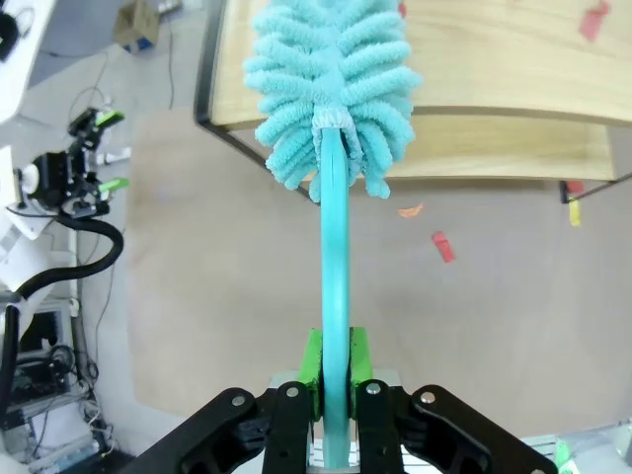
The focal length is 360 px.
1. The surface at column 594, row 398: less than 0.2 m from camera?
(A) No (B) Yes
(A)
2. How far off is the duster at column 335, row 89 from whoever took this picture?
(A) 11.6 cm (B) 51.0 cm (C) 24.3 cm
(A)
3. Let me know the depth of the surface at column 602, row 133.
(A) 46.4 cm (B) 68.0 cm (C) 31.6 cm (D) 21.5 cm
(C)
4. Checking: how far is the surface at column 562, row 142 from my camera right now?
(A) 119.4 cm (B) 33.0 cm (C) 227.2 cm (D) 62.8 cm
(B)
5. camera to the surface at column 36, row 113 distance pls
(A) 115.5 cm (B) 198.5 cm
(B)
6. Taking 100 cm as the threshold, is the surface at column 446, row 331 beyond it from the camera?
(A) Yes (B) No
(B)
